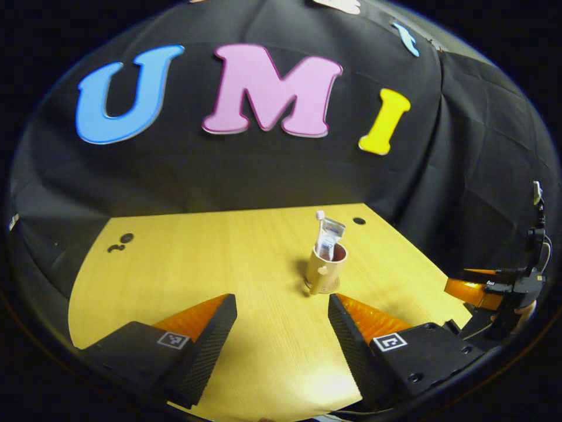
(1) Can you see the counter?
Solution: Yes
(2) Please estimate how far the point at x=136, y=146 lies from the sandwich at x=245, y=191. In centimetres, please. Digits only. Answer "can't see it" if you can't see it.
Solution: can't see it
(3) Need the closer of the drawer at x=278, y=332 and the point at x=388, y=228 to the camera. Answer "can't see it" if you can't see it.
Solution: can't see it
